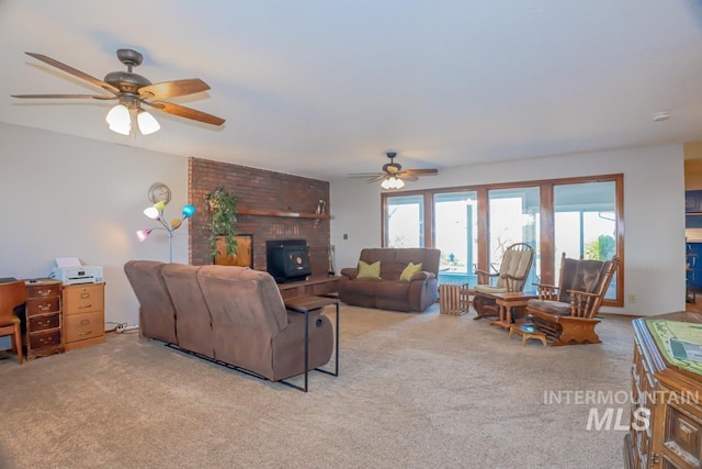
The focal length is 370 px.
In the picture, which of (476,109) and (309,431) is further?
(476,109)

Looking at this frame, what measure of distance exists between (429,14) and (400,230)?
230 inches

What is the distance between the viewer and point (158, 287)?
3.87m

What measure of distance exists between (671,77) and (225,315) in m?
4.17

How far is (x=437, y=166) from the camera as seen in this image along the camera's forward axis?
22.6 ft

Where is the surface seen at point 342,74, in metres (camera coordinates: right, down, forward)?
(-0.06, -1.24, 2.87)

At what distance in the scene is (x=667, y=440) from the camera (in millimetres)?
1143

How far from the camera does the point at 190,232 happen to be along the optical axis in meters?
5.82

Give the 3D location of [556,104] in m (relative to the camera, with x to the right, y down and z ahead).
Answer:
(2.00, -1.26, 3.59)

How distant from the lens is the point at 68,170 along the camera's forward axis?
4.53 metres

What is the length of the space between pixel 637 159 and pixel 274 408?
19.8 ft

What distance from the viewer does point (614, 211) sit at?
225 inches

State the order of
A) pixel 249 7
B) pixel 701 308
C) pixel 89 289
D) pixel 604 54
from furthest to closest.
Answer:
pixel 701 308 → pixel 89 289 → pixel 604 54 → pixel 249 7

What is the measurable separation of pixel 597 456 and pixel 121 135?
216 inches

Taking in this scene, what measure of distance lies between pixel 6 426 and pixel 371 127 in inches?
158

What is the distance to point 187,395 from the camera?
2.89 metres

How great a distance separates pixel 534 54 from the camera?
2568 mm

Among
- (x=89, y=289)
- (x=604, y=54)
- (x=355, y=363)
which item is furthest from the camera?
(x=89, y=289)

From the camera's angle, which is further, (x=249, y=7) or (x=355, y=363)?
(x=355, y=363)

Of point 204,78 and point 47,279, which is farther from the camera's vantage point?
point 47,279

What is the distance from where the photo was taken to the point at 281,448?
218 centimetres

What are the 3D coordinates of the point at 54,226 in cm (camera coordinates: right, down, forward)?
(-353, -9, 439)

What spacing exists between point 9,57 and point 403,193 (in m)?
6.17
